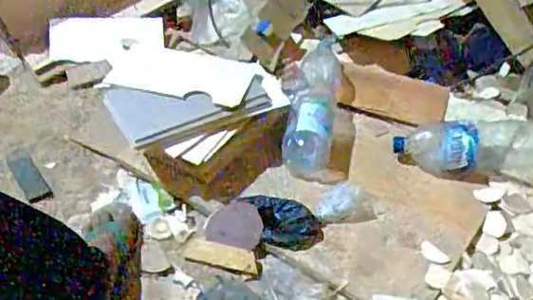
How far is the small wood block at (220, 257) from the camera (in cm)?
91.9
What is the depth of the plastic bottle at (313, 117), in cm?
112.1
